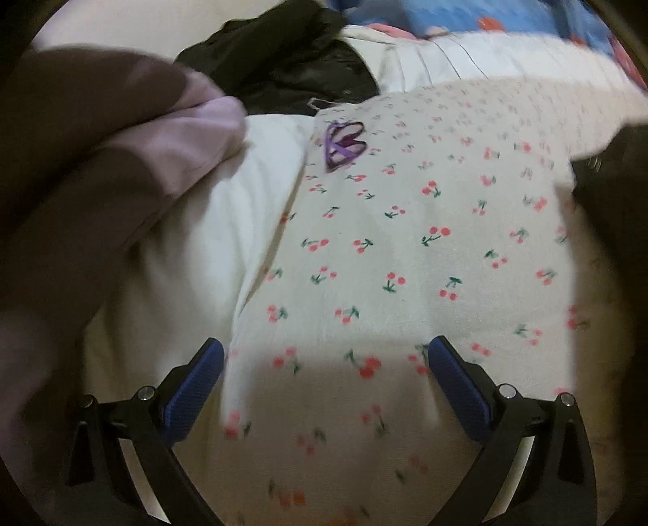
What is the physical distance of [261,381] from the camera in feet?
0.359

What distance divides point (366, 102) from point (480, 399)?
1.249ft

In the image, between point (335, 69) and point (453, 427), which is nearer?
point (453, 427)

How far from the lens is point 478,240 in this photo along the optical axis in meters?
0.116

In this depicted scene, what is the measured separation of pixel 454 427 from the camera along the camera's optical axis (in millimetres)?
73

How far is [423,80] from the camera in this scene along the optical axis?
29.1 centimetres

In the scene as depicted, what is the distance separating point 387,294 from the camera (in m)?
0.121

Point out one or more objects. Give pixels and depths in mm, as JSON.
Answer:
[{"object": "cherry-print sheet", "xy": [405, 227], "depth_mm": 141}]

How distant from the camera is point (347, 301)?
0.414ft

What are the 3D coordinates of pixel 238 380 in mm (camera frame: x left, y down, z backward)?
(43, 57, -111)

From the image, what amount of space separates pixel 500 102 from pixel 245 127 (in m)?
0.294

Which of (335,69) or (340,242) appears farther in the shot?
(335,69)

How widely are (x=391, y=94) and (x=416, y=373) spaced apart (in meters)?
0.368

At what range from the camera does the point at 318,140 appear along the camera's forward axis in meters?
0.270

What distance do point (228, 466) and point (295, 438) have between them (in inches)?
1.50

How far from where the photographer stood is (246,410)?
0.100 m

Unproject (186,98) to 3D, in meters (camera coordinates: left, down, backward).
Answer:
(0.092, -0.116, -0.118)

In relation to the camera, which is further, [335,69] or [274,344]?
[335,69]
